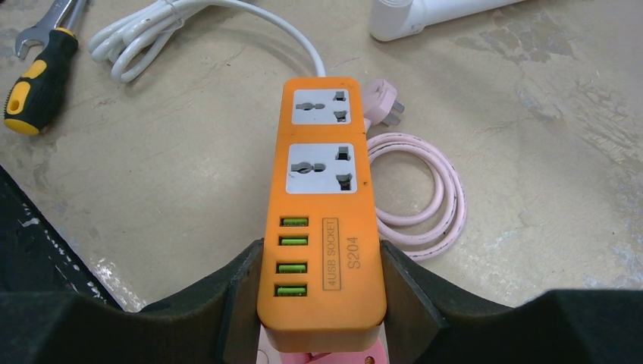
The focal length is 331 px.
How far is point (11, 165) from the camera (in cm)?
26.2
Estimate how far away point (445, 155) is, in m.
0.278
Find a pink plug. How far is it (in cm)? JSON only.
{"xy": [381, 105], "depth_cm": 25.3}
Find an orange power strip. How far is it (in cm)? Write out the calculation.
Location: (322, 205)
Endpoints: (267, 215), (375, 215)
Size in the image = 375 − 267 = 108 px
True size ≈ 4.8 cm
Depth = focal length × true size ÷ size in the image = 331 × 4.8 ÷ 108 = 14.7 cm
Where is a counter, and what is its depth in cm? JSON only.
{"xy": [531, 152], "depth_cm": 28.2}
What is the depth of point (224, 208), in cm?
25.7
